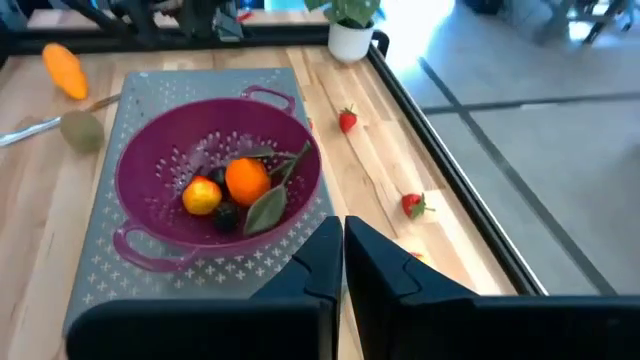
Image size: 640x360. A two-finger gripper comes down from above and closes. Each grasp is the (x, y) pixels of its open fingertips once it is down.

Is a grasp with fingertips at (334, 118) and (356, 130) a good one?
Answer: Yes

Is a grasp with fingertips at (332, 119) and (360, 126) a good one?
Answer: Yes

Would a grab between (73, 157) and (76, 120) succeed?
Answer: Yes

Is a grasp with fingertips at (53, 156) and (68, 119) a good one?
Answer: No

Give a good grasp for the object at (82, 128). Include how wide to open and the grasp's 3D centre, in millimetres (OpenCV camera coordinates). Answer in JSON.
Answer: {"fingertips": [[59, 145], [110, 127]], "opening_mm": 72, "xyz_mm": [-357, -66, 494]}

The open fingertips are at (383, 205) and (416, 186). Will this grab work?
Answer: No

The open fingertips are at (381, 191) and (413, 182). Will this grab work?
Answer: No

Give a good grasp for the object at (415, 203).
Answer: [[394, 217], [426, 196]]

